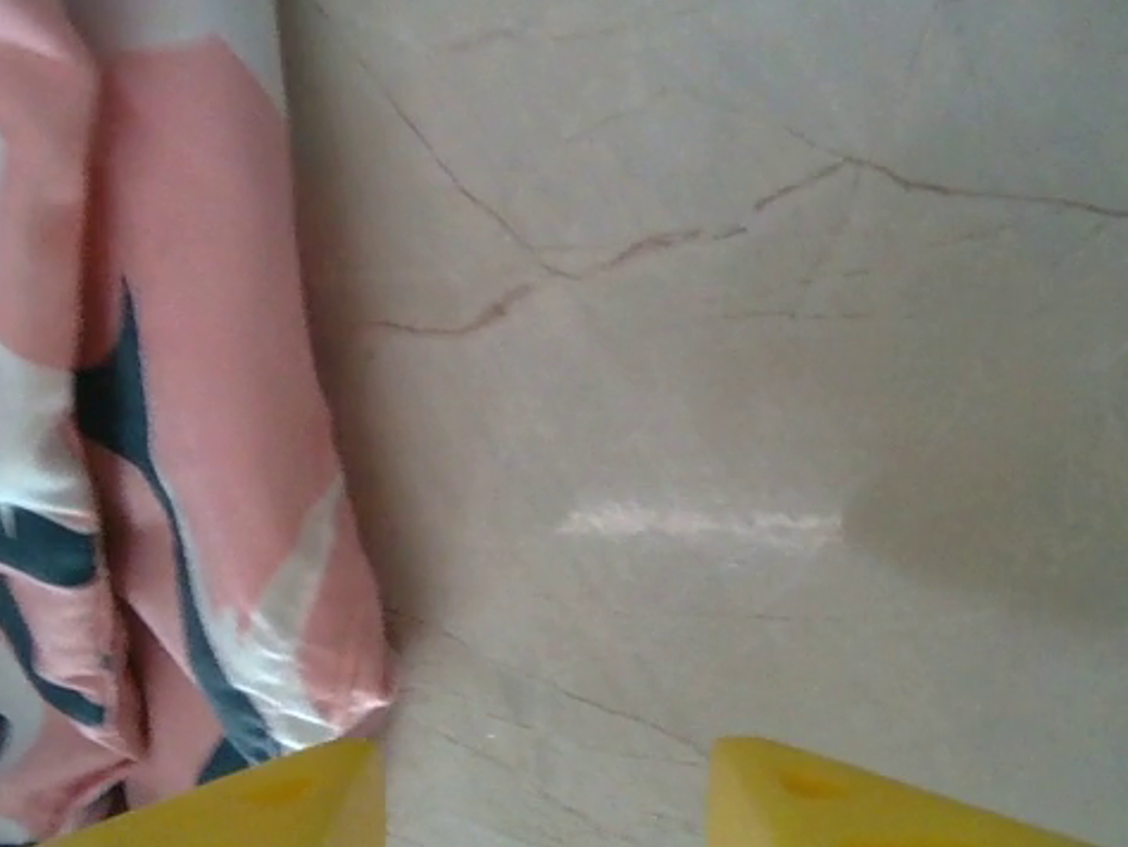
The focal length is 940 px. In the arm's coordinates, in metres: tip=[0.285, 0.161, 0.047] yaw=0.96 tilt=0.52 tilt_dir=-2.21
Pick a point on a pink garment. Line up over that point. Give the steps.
Pink garment: pixel (74, 574)
Where the gripper would land: (677, 602)
Error right in the picture ≈ -0.089 m
Error up in the picture ≈ -0.010 m (as if seen from straight overhead; perspective puts the point's pixel above the landing spot)
Picture right, in the arm's axes = (cos(yaw), sin(yaw)) = (cos(0.96), sin(0.96)) = (0.574, 0.819)
Picture up, in the arm's axes = (-sin(yaw), cos(yaw)) = (-0.819, 0.574)
Move = error right × picture right + error up × picture up = -0.089 × (0.574, 0.819) + (-0.010) × (-0.819, 0.574) = (-0.043, -0.079) m
New position = tip + move = (0.285, 0.161) + (-0.043, -0.079) = (0.242, 0.082) m
Distance to move = √((-0.043)² + (-0.079)²) = 0.090 m
Already lined up (within 0.02 m)? 0.090 ≥ 0.02, so no
